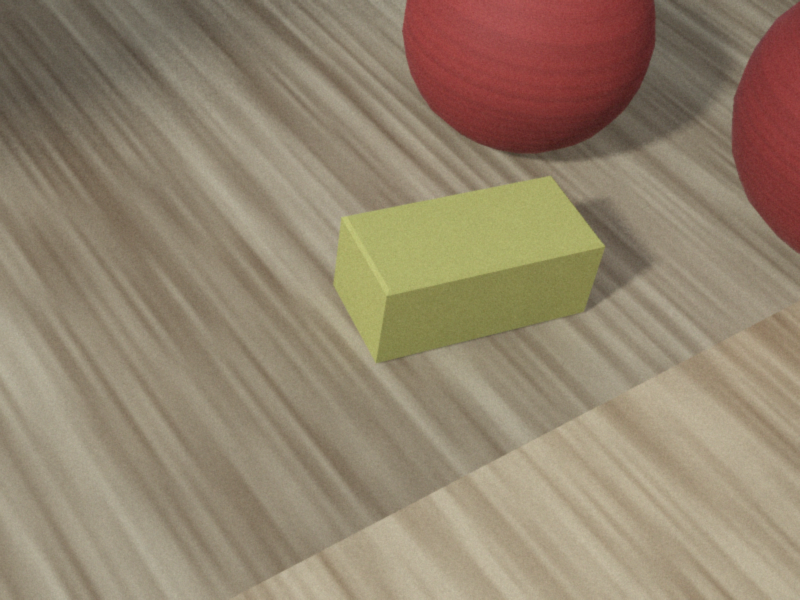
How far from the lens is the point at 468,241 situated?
272 mm

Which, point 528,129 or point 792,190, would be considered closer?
point 792,190

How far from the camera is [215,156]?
31.8cm

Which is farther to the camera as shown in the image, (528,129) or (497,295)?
(528,129)

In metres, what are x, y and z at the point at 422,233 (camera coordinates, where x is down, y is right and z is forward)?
(-0.015, 0.005, 0.272)

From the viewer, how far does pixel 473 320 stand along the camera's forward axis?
0.277m

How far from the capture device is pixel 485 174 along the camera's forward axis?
326 millimetres

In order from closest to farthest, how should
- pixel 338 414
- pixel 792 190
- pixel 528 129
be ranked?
pixel 338 414, pixel 792 190, pixel 528 129

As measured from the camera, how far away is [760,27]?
1.305ft

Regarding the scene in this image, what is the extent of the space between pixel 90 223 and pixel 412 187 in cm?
8.3

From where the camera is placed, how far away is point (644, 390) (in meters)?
0.276

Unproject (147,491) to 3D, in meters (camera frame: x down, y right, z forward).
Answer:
(0.038, -0.050, 0.243)

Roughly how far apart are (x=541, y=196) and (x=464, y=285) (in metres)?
0.035

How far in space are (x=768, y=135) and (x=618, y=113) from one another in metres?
0.045

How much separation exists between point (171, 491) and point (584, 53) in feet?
0.467

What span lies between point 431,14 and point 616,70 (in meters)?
0.048

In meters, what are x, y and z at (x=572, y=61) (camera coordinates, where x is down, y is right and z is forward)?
(-0.058, 0.042, 0.294)

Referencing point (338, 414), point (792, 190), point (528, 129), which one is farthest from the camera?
point (528, 129)

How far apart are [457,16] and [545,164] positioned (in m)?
0.055

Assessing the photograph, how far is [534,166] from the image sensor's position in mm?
331

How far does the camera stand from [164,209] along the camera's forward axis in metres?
0.301

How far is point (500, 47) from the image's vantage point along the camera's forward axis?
29.3 cm

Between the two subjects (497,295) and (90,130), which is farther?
(90,130)
